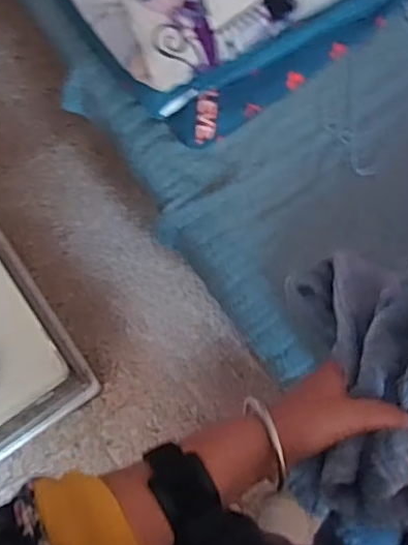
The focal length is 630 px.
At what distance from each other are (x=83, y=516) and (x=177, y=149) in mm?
761

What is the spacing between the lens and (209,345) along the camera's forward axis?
1.308 meters

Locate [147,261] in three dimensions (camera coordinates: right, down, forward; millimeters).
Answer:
(-124, -25, 1364)

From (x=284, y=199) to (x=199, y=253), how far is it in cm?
16.6

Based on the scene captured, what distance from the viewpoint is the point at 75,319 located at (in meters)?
1.328

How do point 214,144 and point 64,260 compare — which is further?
point 64,260

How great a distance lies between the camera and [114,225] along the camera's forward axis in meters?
1.386

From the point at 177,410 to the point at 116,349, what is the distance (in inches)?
7.03

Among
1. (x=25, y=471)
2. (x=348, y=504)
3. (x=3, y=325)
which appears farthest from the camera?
(x=25, y=471)

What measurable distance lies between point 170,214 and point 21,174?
0.498 metres

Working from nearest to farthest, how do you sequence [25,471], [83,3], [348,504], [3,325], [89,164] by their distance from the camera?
1. [348,504]
2. [3,325]
3. [83,3]
4. [25,471]
5. [89,164]

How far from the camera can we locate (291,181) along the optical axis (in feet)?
3.367

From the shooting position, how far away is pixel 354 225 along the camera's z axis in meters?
1.012

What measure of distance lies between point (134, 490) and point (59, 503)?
0.155 ft

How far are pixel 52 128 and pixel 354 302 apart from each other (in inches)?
42.41

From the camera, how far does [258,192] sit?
102.6cm

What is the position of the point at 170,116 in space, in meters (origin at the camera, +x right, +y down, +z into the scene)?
(-0.054, -0.257, 1.019)

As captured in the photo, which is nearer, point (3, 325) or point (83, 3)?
point (3, 325)

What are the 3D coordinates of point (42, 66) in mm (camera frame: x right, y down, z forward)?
(-374, -477, 1428)

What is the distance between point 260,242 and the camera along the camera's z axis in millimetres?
1008

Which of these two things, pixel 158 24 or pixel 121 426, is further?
pixel 121 426

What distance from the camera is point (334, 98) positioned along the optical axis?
3.469ft

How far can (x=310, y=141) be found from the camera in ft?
3.407
